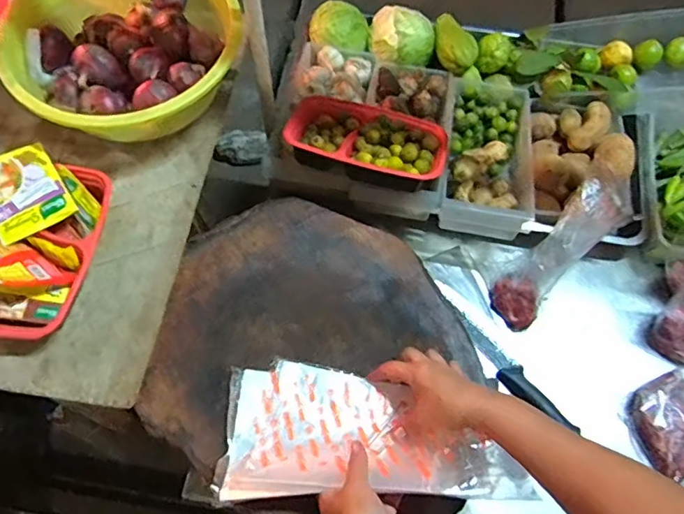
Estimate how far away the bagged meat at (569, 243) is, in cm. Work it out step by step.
Edge pixels: (627, 181), (499, 316)
Real span across the view: about 26.2 cm
Span in pixels = sqrt((627 - 499)^2 + (316 - 181)^2) = 186 px
Focal length: about 560 px
Distance = focal length * real span / span in pixels = 560 * 26.2 / 186 = 78.9 cm
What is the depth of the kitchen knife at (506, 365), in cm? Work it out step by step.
Edge pixels: (448, 300), (579, 433)
Real span across the view: about 26.0 cm
Span in pixels = sqrt((579 - 448)^2 + (433 - 300)^2) = 187 px
Distance = focal length * real span / span in pixels = 560 * 26.0 / 187 = 77.9 cm
